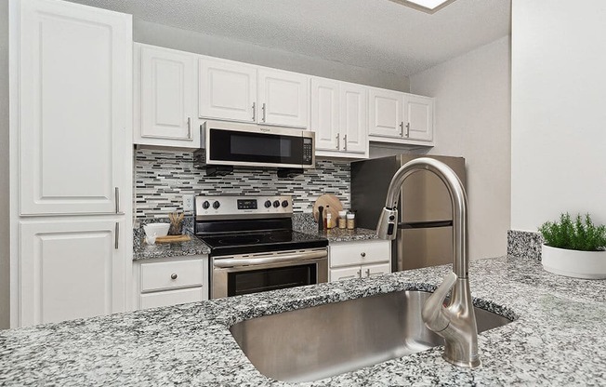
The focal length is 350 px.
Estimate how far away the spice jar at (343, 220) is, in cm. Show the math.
Endpoints: (342, 210), (342, 228)
True size ≈ 17.2 cm
Size in pixels = 228 − 210 = 18 px
Distance from the camera = focal length × true size / size in pixels = 350 × 17.2 / 18 = 334.4 cm
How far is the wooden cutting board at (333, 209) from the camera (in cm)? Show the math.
Endpoints: (328, 193), (316, 220)
True size ≈ 28.6 cm
Size in pixels = √((328 − 316)² + (220 − 193)²) = 30 px
Distance from the camera = focal length × true size / size in pixels = 350 × 28.6 / 30 = 333.7 cm
